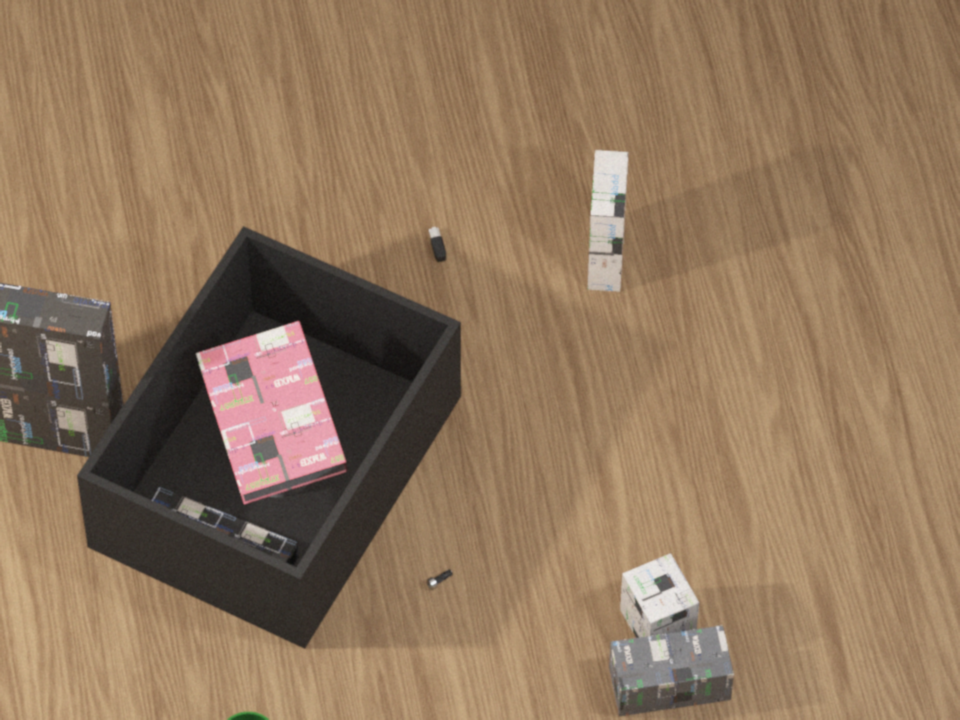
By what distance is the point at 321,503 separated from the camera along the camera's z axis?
5.267 metres

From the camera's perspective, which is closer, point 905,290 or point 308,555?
point 308,555

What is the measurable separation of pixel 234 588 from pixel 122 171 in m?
0.674

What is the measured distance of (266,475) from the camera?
16.840ft

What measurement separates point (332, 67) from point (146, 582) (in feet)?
2.605

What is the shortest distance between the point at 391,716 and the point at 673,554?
1.324ft

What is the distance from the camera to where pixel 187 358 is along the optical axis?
5.256 metres

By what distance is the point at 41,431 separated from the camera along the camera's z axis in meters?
5.274

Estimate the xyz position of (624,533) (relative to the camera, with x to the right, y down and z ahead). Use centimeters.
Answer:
(17.5, 21.0, 524.8)

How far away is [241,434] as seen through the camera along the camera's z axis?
5.152 meters

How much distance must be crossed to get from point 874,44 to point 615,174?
0.501m

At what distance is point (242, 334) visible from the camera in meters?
5.397

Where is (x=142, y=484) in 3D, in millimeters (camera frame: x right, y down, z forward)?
(-411, 152, 5280)

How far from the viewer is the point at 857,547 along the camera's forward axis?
523.8cm

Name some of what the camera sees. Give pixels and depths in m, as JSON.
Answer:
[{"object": "box", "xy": [671, 670], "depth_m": 5.074}]

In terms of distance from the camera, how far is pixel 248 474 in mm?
5134

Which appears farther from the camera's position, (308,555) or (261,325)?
(261,325)
